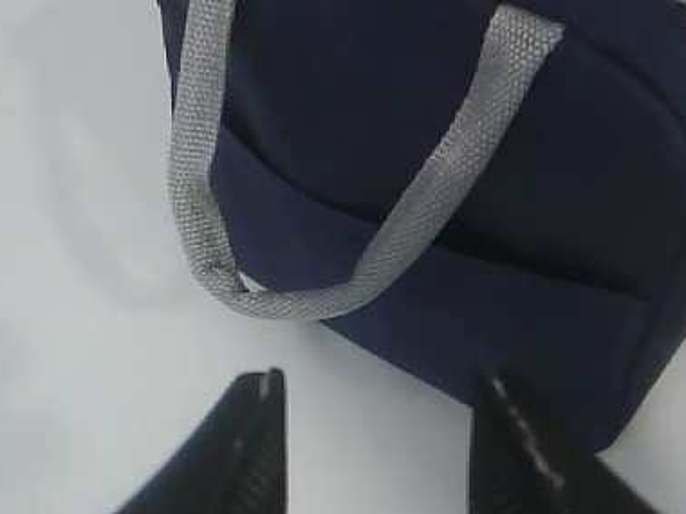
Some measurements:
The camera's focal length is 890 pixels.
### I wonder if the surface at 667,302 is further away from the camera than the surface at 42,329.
nope

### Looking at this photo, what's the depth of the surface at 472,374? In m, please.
0.347 meters

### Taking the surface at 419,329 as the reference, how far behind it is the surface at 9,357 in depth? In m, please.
0.052 meters

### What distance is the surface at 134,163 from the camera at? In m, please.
0.447 meters

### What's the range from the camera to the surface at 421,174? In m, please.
0.251 meters

